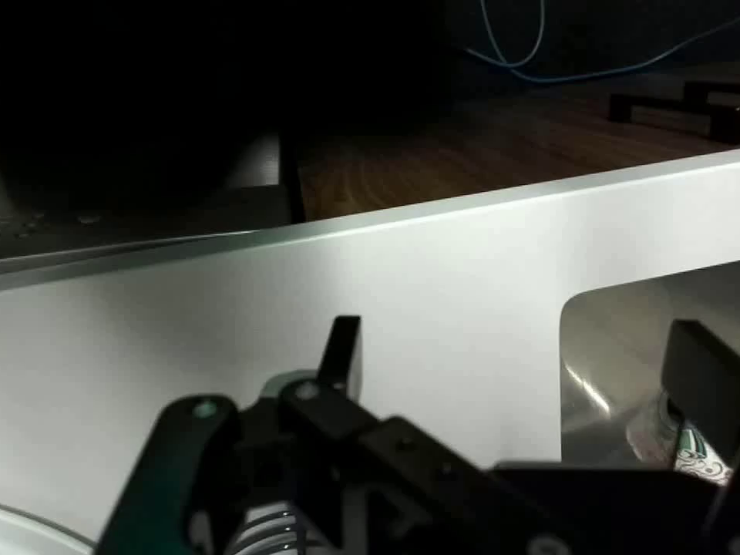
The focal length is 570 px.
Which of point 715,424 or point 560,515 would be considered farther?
point 715,424

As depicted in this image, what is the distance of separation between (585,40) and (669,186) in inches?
28.98

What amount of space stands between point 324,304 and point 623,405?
19.89 inches

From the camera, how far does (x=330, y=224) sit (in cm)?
38.8

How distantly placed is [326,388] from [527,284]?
322 millimetres

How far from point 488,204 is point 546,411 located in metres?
0.187

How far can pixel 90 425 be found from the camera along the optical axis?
1.320ft

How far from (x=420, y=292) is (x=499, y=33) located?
764 millimetres

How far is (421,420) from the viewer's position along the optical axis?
443 mm

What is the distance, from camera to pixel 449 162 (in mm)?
601

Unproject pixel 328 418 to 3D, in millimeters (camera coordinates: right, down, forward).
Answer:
(-8, 27, 108)

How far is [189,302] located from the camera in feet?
1.252

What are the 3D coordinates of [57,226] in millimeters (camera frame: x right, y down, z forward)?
(-234, -38, 441)

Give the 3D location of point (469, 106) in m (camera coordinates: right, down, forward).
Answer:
(0.168, -0.287, 0.943)

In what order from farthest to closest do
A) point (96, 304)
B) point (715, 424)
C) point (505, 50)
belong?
point (505, 50) > point (96, 304) > point (715, 424)

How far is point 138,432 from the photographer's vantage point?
0.410m

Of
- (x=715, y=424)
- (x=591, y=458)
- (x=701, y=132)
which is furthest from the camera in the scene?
(x=591, y=458)

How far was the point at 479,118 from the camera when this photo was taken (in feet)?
2.729

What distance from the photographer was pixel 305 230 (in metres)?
0.384

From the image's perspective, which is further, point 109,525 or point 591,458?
point 591,458

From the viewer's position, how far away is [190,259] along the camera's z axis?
1.217 ft

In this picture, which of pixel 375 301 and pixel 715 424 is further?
pixel 375 301

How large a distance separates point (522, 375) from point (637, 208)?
154mm
